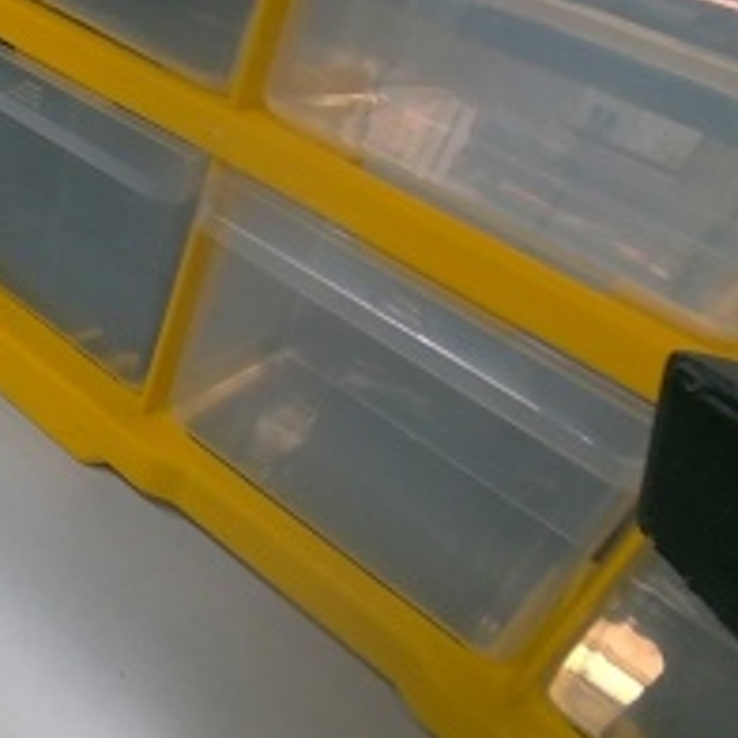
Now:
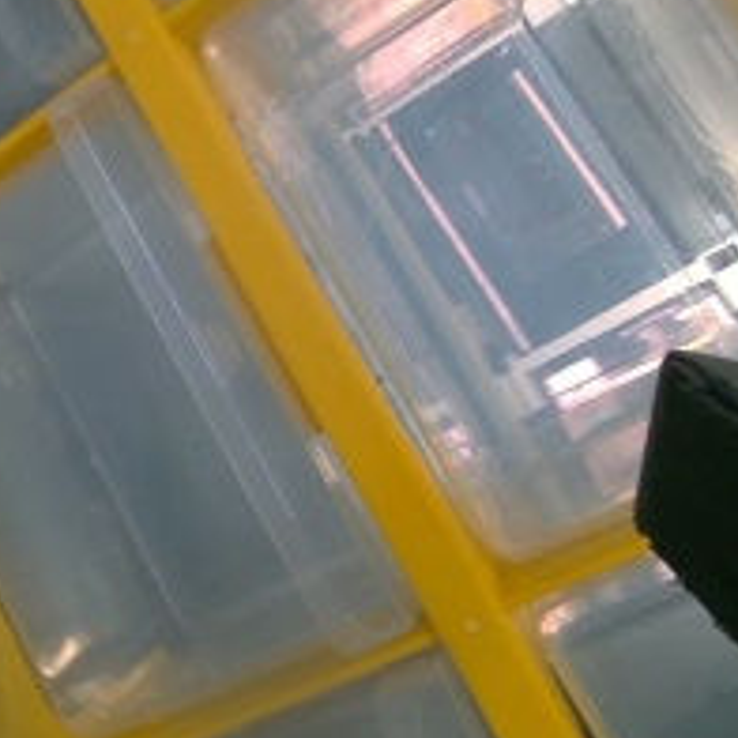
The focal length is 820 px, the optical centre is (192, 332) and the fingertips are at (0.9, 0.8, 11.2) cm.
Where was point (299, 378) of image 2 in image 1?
[477, 299]
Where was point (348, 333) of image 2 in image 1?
[496, 241]
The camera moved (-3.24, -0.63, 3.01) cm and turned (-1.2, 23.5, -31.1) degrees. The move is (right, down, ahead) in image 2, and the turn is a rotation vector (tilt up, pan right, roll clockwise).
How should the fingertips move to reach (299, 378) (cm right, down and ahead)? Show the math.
Same point in image 1: (477, 299)
Lens distortion: small
With the camera's turn undone = (477, 299) rotated by (1.2, -23.5, 31.1) degrees = (127, 341)
Disparity in x = 127 - 299 = -172 px
Pixels from centre = 127 - 192 = -65 px
Depth = (focal length * move right - pixels from centre * move ahead) / disparity = (820 * (-3.24) - (-65) * 3.01) / (-172) = (-2656.8 - (-195.65)) / (-172) = -2461.15 / (-172) = 14.3 cm
Right of the camera = (x - centre x) * depth / focal length = (299 - 192) * 14.3 / 820 = 1.9 cm
Down from the camera = (y - centre y) * depth / focal length = (378 - 332) * 14.3 / 820 = 0.8 cm
From the fingertips = (right, down, depth) - fingertips = (1.9, 0.8, 14.3) - (0.9, 0.8, 11.2) = (1.0, 0.0, 3.1) cm
Would closing now pinch that exact spot? no
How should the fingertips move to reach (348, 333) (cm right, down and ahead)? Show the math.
Same point in image 1: (496, 241)
Lens distortion: small
With the camera's turn undone = (496, 241) rotated by (1.2, -23.5, 31.1) degrees = (170, 304)
Disparity in x = 170 - 348 = -178 px
Pixels from centre = 170 - 192 = -22 px
Depth = (focal length * move right - pixels from centre * move ahead) / disparity = (820 * (-3.24) - (-22) * 3.01) / (-178) = (-2656.8 - (-66.22)) / (-178) = -2590.58 / (-178) = 14.6 cm
Right of the camera = (x - centre x) * depth / focal length = (348 - 192) * 14.6 / 820 = 2.8 cm
Down from the camera = (y - centre y) * depth / focal length = (333 - 332) * 14.6 / 820 = 0.0 cm
From the fingertips = (right, down, depth) - fingertips = (2.8, 0.0, 14.6) - (0.9, 0.8, 11.2) = (1.9, -0.8, 3.4) cm
Would closing now pinch that exact spot? no
